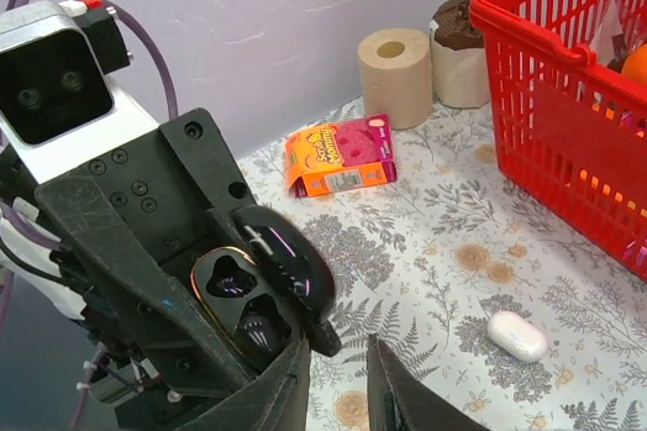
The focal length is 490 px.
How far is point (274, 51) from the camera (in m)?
0.750
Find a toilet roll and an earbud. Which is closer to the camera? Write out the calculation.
Toilet roll: pixel (394, 56), depth ≈ 71.0 cm
Earbud: pixel (293, 266), depth ≈ 15.2 cm
Depths: 15.2 < 71.0
Closer: earbud
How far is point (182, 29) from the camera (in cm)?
66.6
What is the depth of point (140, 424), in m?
0.573
